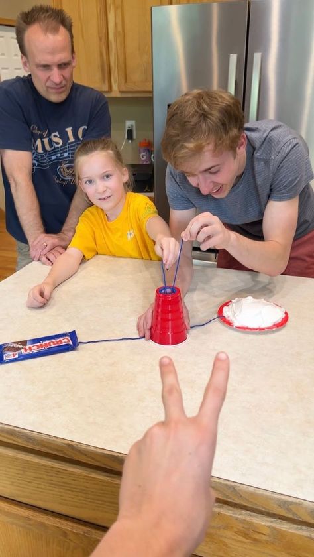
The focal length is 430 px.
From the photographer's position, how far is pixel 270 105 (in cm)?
233

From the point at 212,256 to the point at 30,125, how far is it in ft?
4.35

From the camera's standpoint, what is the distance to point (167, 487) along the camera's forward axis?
45 centimetres

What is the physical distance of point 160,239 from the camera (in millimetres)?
1147

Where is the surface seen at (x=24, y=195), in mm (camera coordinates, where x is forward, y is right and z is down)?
(1737, -534, -333)

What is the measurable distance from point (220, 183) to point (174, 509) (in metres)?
0.85

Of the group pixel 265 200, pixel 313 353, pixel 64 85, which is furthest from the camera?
pixel 64 85

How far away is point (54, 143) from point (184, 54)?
1050mm

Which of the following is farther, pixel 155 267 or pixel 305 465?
pixel 155 267

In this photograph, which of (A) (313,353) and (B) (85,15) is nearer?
(A) (313,353)

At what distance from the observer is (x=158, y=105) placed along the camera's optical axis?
2533 millimetres

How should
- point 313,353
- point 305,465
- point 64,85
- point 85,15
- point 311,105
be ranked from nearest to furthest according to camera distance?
1. point 305,465
2. point 313,353
3. point 64,85
4. point 311,105
5. point 85,15

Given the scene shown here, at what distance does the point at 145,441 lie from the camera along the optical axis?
48 cm

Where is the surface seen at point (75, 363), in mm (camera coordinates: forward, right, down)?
(935, -177, 185)

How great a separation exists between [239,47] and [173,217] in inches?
55.4

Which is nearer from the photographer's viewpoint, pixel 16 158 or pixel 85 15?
pixel 16 158

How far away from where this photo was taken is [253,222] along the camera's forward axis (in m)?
1.45

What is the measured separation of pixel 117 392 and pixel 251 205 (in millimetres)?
728

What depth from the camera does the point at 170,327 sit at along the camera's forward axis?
38.7 inches

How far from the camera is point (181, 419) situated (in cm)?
48

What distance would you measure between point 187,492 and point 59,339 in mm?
614

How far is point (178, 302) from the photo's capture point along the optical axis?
3.29ft

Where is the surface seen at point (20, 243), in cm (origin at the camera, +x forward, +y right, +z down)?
(205, -65, -17)
